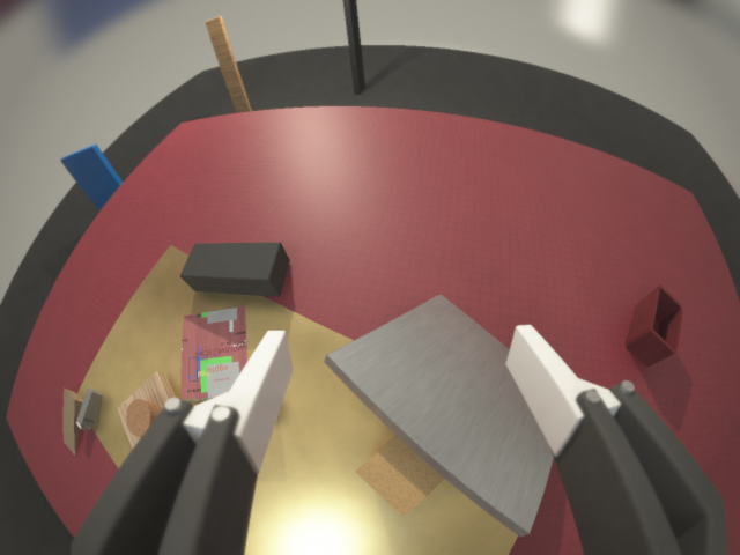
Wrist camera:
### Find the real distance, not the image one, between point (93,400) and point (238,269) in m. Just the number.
0.30

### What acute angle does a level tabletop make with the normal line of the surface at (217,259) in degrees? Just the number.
90

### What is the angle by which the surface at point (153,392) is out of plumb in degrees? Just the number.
90

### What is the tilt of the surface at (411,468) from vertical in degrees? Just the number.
90

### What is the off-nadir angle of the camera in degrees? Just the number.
32

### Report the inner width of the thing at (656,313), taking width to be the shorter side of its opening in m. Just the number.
0.05

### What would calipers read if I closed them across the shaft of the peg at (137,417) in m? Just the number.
0.04

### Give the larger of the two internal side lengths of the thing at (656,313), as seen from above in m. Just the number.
0.07

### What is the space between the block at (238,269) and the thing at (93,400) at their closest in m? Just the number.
0.22

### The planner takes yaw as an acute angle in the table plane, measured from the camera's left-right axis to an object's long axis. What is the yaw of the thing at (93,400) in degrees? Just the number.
73

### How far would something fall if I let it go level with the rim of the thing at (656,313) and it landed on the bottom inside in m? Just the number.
0.05

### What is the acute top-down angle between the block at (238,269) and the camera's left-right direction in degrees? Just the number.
5

